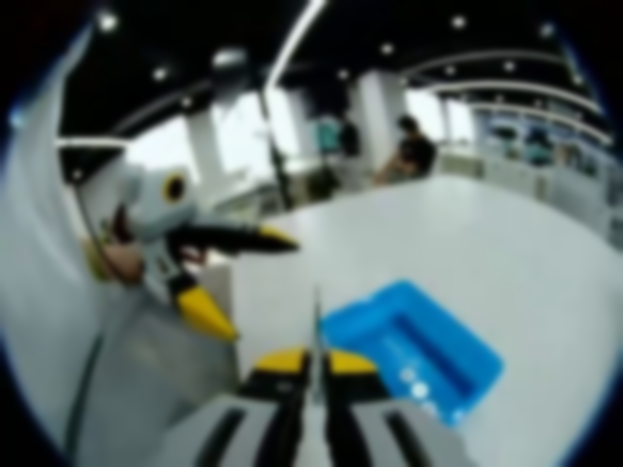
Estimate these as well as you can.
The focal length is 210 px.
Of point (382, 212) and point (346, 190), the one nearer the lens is point (382, 212).
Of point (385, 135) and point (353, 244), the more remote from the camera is point (385, 135).
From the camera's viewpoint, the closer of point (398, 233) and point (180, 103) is point (398, 233).
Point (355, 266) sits 38 cm from the camera.
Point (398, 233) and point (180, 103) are 434 cm apart.
